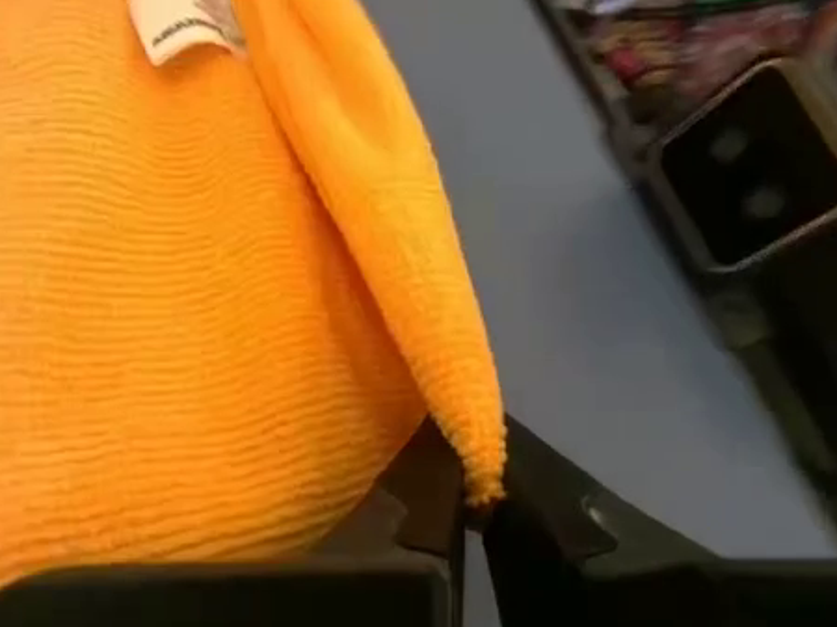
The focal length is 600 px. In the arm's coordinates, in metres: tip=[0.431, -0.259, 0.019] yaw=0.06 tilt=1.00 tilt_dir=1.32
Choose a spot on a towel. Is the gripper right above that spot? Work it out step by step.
Towel: at (58, 313)
Going straight down, the gripper lands at: (423, 473)
Offset right in the image: about -0.072 m
Offset up in the image: about 0.016 m
Image right, in the arm's axes = (cos(yaw), sin(yaw)) = (cos(0.06), sin(0.06)) = (0.998, 0.060)
Image up, in the arm's axes = (-sin(yaw), cos(yaw)) = (-0.060, 0.998)
Move = offset right * image right + offset up * image up = -0.072 * (0.998, 0.060) + 0.016 * (-0.060, 0.998) = (-0.073, 0.012) m
Target = tip + move = (0.431, -0.259) + (-0.073, 0.012) = (0.358, -0.247) m
Length of the move = sqrt((-0.073)^2 + 0.012^2) = 0.074 m
Lined up (within 0.02 m)? 0.074 >= 0.02, so no
